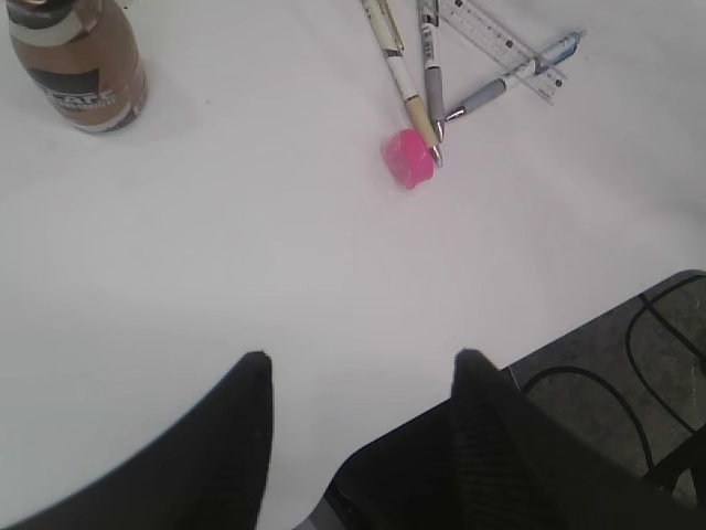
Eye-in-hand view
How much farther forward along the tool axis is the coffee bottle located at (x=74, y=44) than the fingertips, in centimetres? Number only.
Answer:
16.5
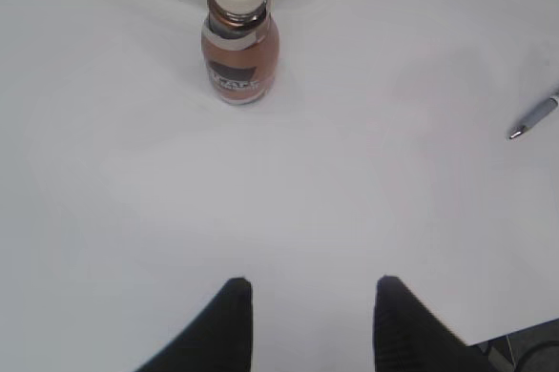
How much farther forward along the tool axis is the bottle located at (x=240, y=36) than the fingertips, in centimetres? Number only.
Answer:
20.8
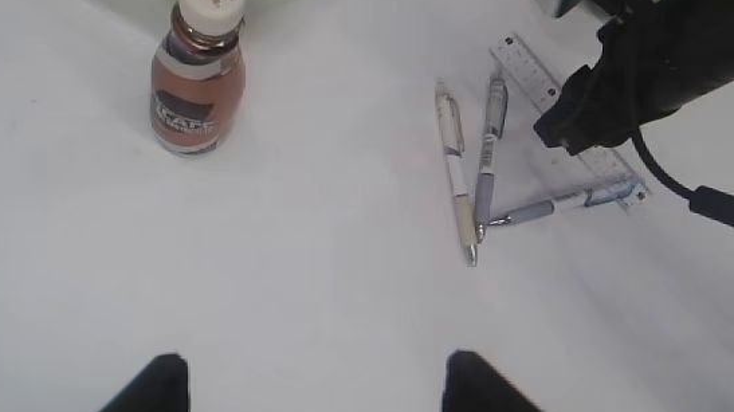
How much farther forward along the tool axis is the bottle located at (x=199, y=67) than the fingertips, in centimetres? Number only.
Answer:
26.5
